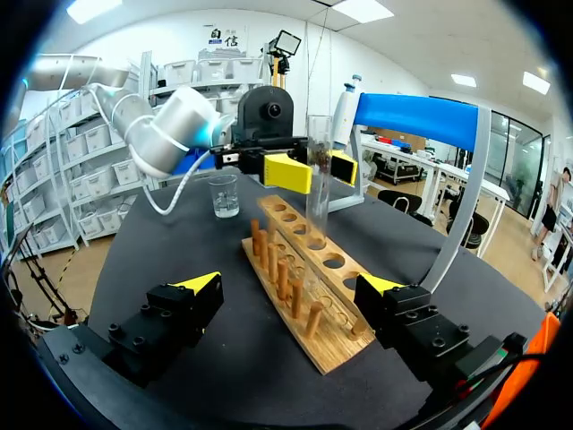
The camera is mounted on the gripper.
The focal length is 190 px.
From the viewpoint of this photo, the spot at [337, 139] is 32 cm away.
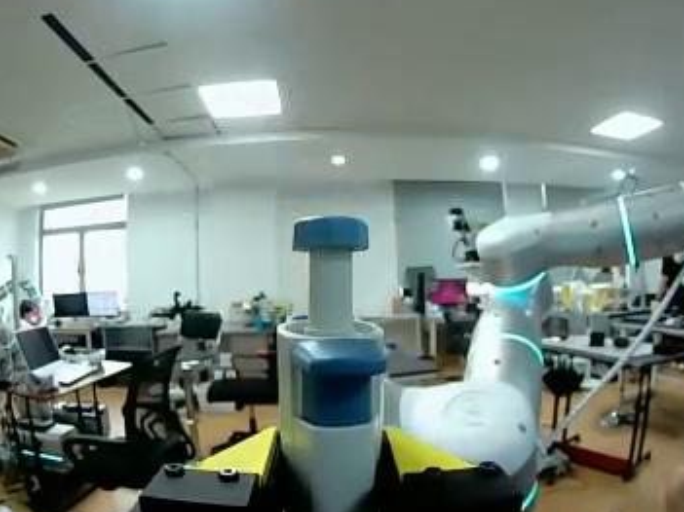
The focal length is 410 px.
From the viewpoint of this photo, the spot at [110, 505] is 168 cm away.
